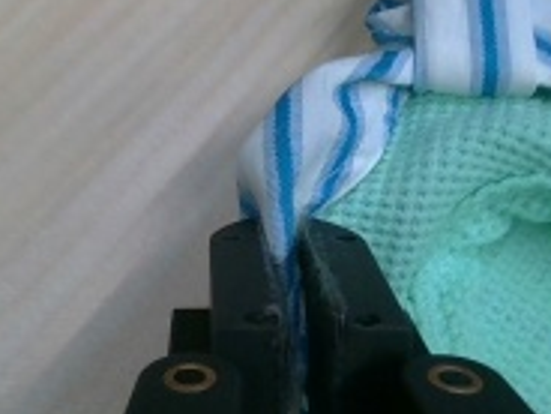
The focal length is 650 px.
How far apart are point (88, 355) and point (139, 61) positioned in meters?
0.064

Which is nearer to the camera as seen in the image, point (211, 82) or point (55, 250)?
point (55, 250)

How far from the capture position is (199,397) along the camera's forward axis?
65 mm

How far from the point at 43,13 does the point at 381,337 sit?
0.361ft

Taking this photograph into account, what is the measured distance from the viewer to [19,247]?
0.120 metres

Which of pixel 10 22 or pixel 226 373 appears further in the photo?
pixel 10 22

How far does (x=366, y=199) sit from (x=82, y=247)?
55mm

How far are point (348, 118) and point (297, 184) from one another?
1.4cm

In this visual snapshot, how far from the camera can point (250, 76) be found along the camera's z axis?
14.4cm

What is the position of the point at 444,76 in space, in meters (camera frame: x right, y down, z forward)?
(0.030, -0.024, 0.121)

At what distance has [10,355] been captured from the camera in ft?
0.368

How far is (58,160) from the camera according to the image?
0.422 ft

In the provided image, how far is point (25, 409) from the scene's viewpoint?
109mm

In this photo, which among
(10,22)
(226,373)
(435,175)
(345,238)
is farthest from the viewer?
(10,22)

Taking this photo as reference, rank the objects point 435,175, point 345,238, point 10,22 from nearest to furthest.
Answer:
point 345,238 < point 435,175 < point 10,22

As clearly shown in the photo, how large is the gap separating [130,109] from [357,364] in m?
0.084

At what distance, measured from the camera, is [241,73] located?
0.144m

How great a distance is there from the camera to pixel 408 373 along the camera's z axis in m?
0.070

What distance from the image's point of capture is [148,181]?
0.426 ft

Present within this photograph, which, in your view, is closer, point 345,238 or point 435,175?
point 345,238

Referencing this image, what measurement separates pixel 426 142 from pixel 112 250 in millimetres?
62

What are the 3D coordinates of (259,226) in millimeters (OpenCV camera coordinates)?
(-3, 3, 101)

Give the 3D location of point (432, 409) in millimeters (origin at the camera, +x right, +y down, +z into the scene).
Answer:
(15, 20, 64)
